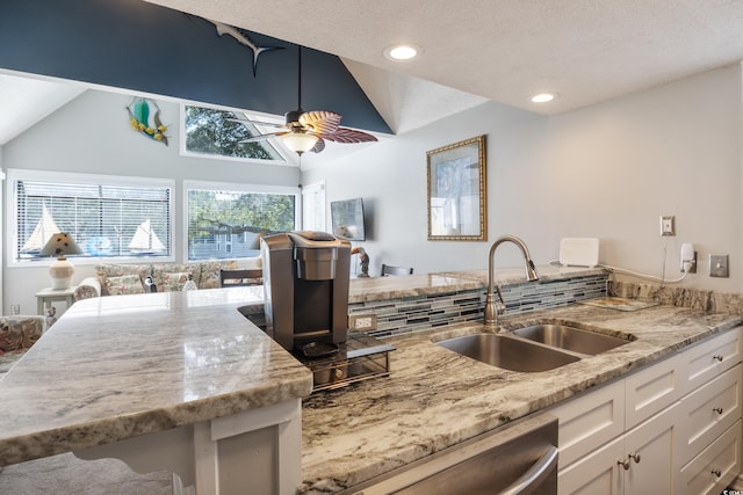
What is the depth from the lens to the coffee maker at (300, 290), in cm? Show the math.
Opposite edges: (293, 232), (293, 351)
Actual size across the line of sight ~ 32.9 cm
Size in the image = 351 - 232 = 119 px
Focal length ~ 370 px
Depth = focal length * actual size / size in the image = 370 * 32.9 / 119 = 102.3 cm
